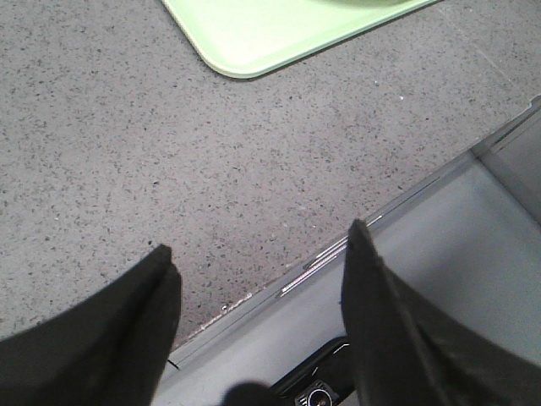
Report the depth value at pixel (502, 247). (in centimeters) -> Roughly 109.4 cm.
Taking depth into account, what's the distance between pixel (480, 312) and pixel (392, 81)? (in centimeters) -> Roughly 87.4 cm.
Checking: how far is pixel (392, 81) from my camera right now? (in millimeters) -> Roughly 358 mm.
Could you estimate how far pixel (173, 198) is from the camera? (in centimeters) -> Roughly 28.2 cm.
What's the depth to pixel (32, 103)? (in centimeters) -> Roughly 29.5 cm.
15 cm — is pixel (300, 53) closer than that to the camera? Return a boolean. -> False
